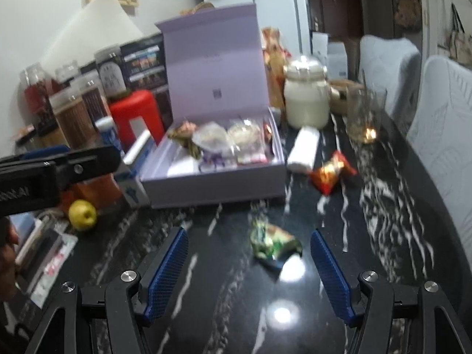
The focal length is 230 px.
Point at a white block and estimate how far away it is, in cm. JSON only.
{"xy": [304, 149], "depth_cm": 39.6}
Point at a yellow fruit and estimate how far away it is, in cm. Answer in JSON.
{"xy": [83, 215], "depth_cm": 29.5}
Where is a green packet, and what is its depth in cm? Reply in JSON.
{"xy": [274, 244], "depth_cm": 24.1}
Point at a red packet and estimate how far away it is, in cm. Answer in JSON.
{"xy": [331, 172], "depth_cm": 32.0}
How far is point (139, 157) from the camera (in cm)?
34.4
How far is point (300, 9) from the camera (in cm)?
87.1
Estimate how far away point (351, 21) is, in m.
2.91
